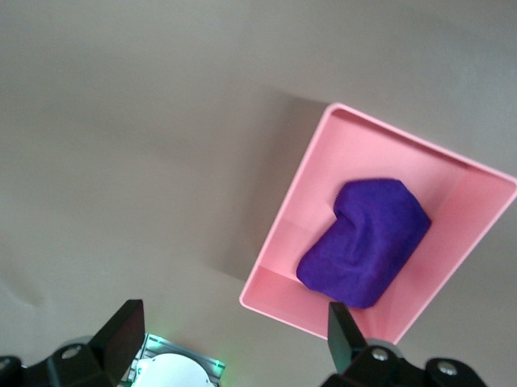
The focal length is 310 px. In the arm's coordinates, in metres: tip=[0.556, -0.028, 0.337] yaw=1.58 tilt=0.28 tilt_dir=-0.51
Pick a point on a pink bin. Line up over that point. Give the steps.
Pink bin: at (464, 195)
Going straight down, the gripper lands at: (282, 154)
Offset right in the picture ≈ 0.259 m
Offset up in the picture ≈ -0.045 m
Picture right, in the arm's axes = (cos(yaw), sin(yaw)) = (cos(1.58), sin(1.58)) = (-0.009, 1.000)
Picture up, in the arm's axes = (-sin(yaw), cos(yaw)) = (-1.000, -0.009)
Move = offset right × picture right + offset up × picture up = 0.259 × (-0.009, 1.000) + (-0.045) × (-1.000, -0.009) = (0.043, 0.259) m
Target = tip + move = (0.556, -0.028) + (0.043, 0.259) = (0.599, 0.231) m
Distance to move = √(0.043² + 0.259²) = 0.263 m
Lined up to begin with (within 0.02 m)? 0.263 ≥ 0.02, so no
